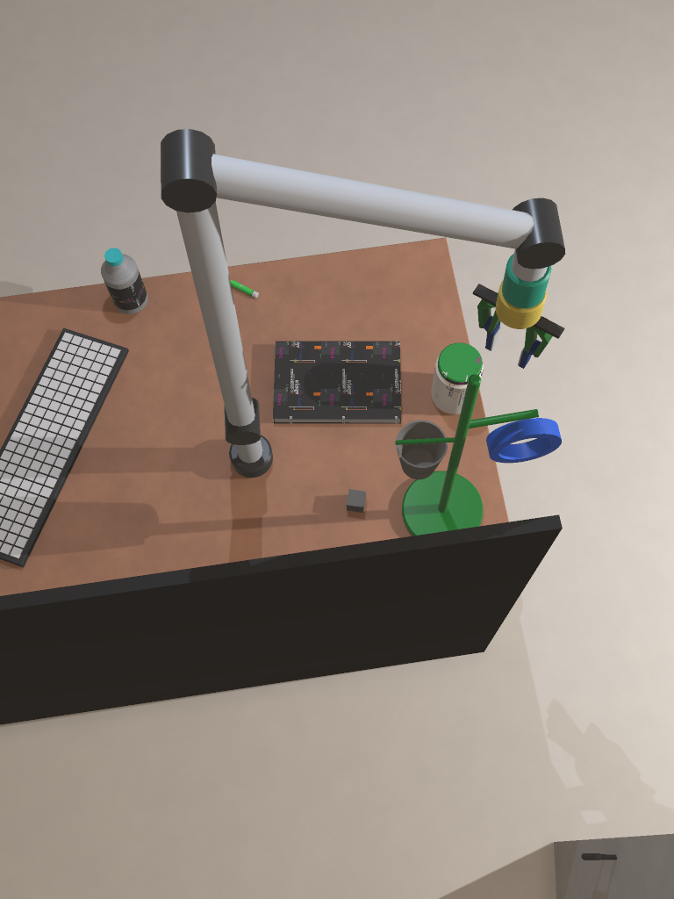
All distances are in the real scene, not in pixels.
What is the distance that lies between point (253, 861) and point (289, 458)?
90.8cm

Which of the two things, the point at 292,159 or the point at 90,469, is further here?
the point at 292,159

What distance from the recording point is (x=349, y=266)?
1.89 metres

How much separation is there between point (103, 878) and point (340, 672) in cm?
64.7

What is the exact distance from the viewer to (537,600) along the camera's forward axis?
227.3 centimetres

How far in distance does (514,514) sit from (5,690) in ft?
3.89

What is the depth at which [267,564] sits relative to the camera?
4.510ft

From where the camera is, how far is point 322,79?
285.3 cm

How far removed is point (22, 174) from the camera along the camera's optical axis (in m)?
2.75

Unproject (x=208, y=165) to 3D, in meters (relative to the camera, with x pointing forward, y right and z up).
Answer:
(0.998, -0.129, 0.284)

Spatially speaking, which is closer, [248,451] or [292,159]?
[248,451]

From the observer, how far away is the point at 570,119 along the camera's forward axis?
2.78 metres

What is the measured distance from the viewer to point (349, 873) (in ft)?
6.77

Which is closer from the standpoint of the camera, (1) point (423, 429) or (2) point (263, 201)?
(2) point (263, 201)

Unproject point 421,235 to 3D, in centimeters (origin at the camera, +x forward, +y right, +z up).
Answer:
(264.8, 22.5, 56.7)

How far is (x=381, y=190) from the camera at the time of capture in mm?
1075

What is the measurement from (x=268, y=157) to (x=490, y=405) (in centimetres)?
94.5
